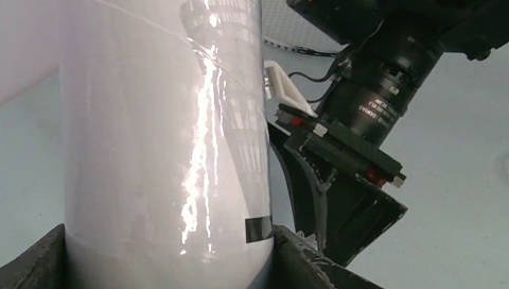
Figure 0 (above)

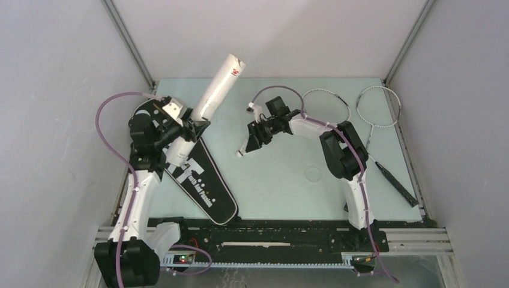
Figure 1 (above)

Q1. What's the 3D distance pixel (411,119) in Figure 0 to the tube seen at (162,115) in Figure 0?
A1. 0.495 metres.

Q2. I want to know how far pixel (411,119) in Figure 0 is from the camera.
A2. 0.560 metres.

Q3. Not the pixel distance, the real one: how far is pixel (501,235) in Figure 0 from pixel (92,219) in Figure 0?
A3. 0.454 metres.

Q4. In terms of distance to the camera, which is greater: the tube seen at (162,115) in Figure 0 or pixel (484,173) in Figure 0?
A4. Pixel (484,173) in Figure 0.

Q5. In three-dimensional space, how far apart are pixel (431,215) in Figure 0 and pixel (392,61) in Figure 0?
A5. 0.208 metres.

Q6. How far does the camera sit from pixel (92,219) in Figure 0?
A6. 0.107 metres.

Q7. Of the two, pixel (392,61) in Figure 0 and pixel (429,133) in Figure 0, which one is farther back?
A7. Pixel (429,133) in Figure 0.

